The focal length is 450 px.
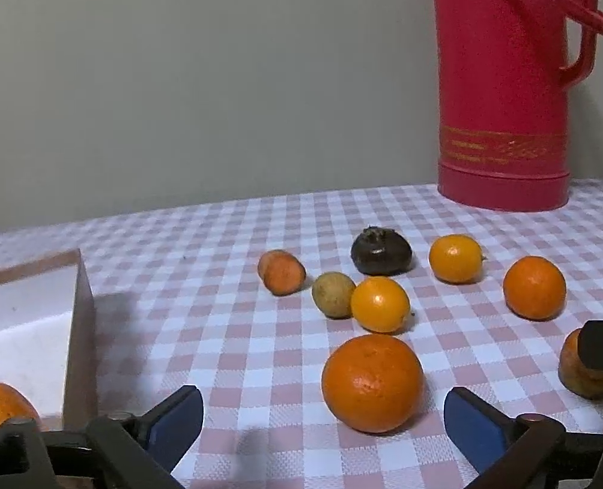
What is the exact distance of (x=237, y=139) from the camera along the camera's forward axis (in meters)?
0.543

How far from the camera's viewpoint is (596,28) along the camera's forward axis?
1.001 feet

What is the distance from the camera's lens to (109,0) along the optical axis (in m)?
0.478

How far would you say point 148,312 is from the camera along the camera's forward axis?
292 millimetres

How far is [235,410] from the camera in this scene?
19.5cm

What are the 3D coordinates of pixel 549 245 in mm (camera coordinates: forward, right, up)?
(331, 204, 2)

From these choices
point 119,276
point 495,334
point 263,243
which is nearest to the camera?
point 495,334

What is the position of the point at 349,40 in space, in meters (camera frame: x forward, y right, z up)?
(0.498, 0.055, 0.246)

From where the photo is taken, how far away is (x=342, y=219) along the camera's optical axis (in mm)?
430

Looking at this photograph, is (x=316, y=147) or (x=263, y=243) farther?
(x=316, y=147)

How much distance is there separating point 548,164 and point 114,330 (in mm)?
413

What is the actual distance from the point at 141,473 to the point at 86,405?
12.5 cm

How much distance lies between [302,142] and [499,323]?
36.7cm

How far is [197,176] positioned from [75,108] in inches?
7.82

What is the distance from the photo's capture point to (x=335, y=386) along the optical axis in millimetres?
168

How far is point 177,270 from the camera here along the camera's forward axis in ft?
1.162

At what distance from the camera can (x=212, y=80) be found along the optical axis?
0.518 meters

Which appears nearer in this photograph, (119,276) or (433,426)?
(433,426)

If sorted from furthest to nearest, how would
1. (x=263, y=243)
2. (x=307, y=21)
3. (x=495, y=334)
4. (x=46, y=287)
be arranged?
(x=307, y=21) → (x=263, y=243) → (x=46, y=287) → (x=495, y=334)

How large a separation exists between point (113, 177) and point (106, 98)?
10.7cm

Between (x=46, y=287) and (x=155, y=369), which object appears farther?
(x=46, y=287)

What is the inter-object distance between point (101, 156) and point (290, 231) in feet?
1.023

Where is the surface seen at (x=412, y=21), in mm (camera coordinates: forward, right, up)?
(486, 131, 273)
